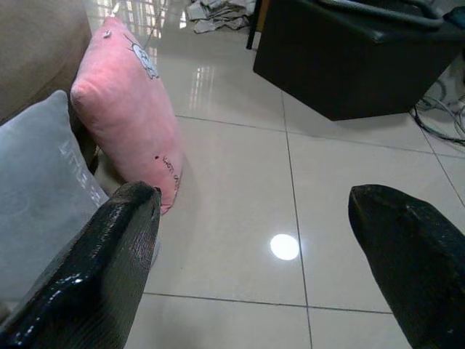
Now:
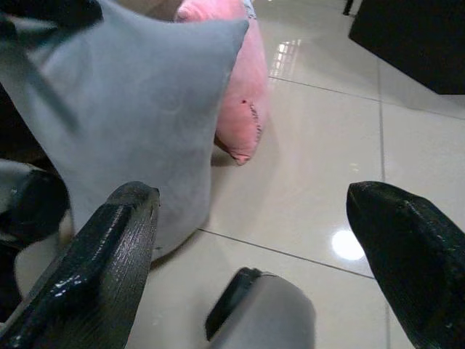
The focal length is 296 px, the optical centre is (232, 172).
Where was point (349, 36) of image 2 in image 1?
[253, 70]
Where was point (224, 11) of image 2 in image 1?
[122, 81]
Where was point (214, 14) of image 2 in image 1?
[111, 86]
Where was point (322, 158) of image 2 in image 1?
[241, 194]
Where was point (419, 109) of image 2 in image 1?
[319, 136]
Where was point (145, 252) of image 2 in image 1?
on the gripper
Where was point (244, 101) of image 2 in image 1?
[157, 157]
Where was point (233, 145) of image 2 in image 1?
hidden
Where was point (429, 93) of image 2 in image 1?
[325, 120]
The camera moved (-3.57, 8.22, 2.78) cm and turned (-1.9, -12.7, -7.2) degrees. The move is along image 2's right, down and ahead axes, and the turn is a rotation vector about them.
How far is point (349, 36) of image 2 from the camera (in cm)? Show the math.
Match in image 1: (253, 70)
Lens distortion: small
With the camera's turn undone = (253, 70) rotated by (1.9, 12.7, 7.2) degrees = (336, 62)
Parallax in y = 62 − 36 = 26 px
Pixels from centre = 62 − 172 = -110 px
Depth = (focal length × move down − pixels from centre × move ahead) ÷ parallax = (296 × 8.22 − (-110) × 2.78) ÷ 26 = (2433.12 − (-305.8)) ÷ 26 = 2738.92 ÷ 26 = 105.3 cm
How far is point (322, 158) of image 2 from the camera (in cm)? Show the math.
Match in image 1: (241, 194)
Lens distortion: small
With the camera's turn undone = (241, 194) rotated by (1.9, 12.7, 7.2) degrees = (306, 190)
Parallax in y = 190 − 158 = 32 px
Pixels from centre = 190 − 172 = 18 px
Depth = (focal length × move down − pixels from centre × move ahead) ÷ parallax = (296 × 8.22 − 18 × 2.78) ÷ 32 = (2433.12 − 50.04) ÷ 32 = 2383.08 ÷ 32 = 74.5 cm
